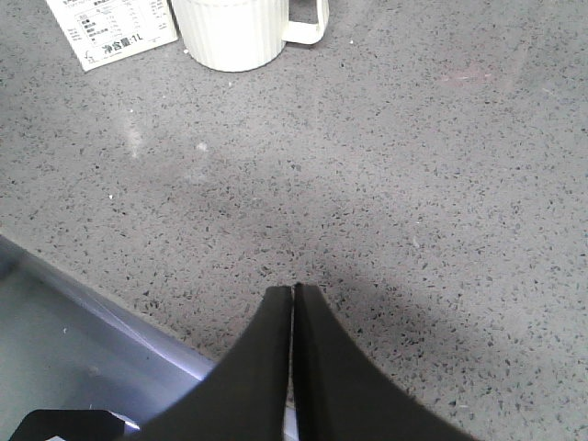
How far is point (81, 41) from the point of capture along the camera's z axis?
11.89 inches

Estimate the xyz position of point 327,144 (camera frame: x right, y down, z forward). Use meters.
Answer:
(0.023, -0.041, 0.283)

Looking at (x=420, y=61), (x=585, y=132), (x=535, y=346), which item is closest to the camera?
(x=535, y=346)

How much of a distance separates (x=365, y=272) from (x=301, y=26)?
0.596 ft

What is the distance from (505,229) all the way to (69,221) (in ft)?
0.796

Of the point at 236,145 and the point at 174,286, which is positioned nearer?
the point at 174,286

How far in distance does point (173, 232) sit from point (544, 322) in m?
0.196

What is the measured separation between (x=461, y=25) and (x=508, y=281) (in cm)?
20.3

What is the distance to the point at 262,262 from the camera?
24.1 cm

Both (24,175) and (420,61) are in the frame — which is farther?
(420,61)

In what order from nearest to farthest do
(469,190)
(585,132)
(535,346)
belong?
(535,346) → (469,190) → (585,132)

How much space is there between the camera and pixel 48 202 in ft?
0.862

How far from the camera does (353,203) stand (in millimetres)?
260

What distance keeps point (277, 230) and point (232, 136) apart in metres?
0.074

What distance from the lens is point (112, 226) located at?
0.835 ft

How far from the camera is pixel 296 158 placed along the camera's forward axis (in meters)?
0.278

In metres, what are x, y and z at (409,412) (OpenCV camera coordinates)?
(0.016, 0.028, 0.063)

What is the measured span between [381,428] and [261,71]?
0.944 ft

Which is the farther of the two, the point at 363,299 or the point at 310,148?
the point at 310,148

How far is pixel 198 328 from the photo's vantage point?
22.3cm

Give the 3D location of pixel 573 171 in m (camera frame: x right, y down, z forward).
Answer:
(0.167, -0.023, 0.270)

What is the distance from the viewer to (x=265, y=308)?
0.099 meters

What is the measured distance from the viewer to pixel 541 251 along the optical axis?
243 mm
